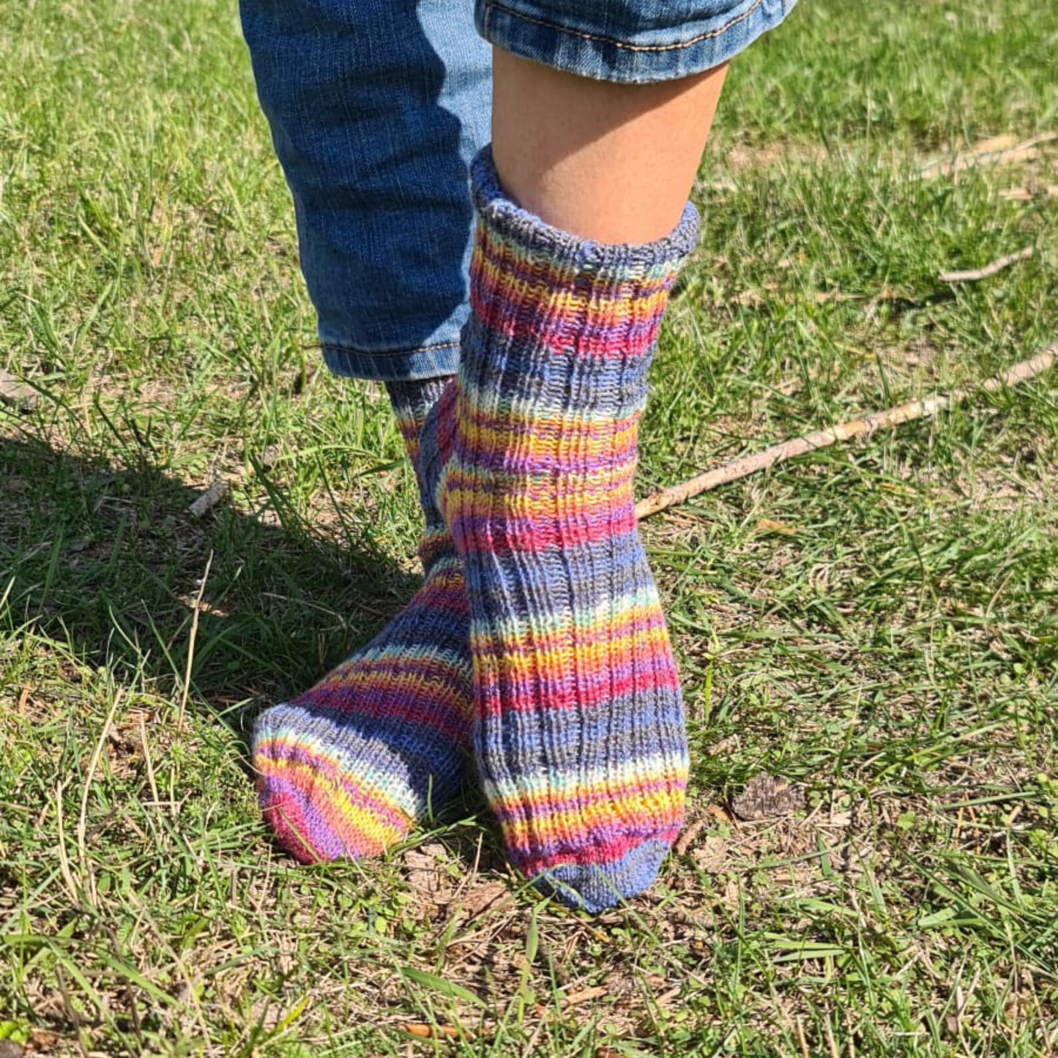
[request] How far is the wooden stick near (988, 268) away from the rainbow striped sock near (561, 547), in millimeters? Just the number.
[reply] 703
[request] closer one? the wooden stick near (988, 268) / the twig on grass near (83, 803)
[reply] twig on grass
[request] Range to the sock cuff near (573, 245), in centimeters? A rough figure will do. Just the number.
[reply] 82
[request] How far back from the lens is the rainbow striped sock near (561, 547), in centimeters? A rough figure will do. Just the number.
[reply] 89
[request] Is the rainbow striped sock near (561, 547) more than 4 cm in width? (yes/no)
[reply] yes
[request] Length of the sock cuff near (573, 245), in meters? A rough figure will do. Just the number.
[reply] 0.09
